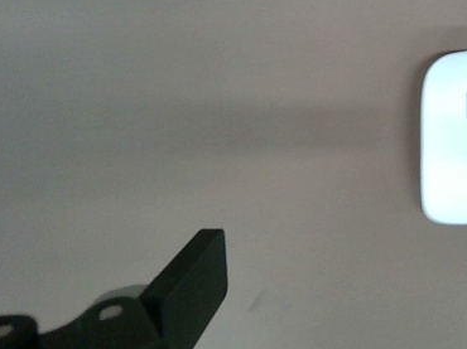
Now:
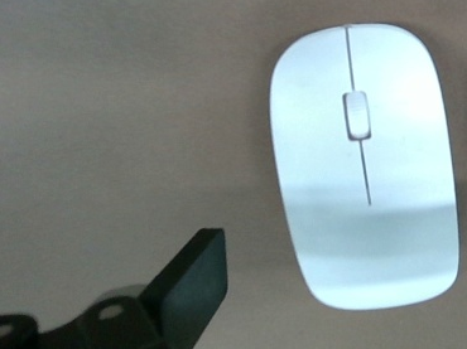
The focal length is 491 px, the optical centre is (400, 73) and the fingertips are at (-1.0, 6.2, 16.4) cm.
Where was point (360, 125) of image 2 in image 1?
out of view
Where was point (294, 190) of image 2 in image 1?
[430, 141]
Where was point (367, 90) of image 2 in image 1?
out of view
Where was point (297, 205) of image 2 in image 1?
[430, 149]
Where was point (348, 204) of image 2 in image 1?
[460, 153]
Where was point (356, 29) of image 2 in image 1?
out of view
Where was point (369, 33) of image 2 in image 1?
out of view
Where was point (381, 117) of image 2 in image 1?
out of view
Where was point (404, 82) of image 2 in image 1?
out of view
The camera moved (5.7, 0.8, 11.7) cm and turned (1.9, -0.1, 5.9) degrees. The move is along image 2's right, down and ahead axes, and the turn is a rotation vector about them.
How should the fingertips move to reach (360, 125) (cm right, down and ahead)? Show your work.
Same point in image 1: out of view, so can't triangulate
Depth by eye ~ 15.4 cm
Right of the camera = (x - centre x) * depth / focal length = (360 - 400) * 15.4 / 491 = -1.3 cm
Down from the camera = (y - centre y) * depth / focal length = (125 - 73) * 15.4 / 491 = 1.6 cm
From the fingertips = (right, down, depth) - fingertips = (-1.3, 1.6, 15.4) - (-1.0, 6.2, 16.4) = (-0.3, -4.6, -1.0) cm
Between the fingers? no
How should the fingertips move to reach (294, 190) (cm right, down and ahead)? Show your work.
Same point in image 1: (430, 141)
Lens distortion: small
Corrected for the turn = (430, 141) rotated by (-1.9, 0.1, -5.9) degrees = (439, 154)
Parallax in x = 439 - 294 = 145 px
Pixels from centre = 439 - 400 = 39 px
Depth = (focal length * move right - pixels from centre * move ahead) / parallax = (491 * 5.7 - 39 * 11.7) / 145 = (2798.7 - 456.3) / 145 = 2342.4 / 145 = 16.2 cm
Right of the camera = (x - centre x) * depth / focal length = (294 - 400) * 16.2 / 491 = -3.5 cm
Down from the camera = (y - centre y) * depth / focal length = (190 - 73) * 16.2 / 491 = 3.9 cm
From the fingertips = (right, down, depth) - fingertips = (-3.5, 3.9, 16.2) - (-1.0, 6.2, 16.4) = (-2.5, -2.3, -0.2) cm
Between the fingers? no
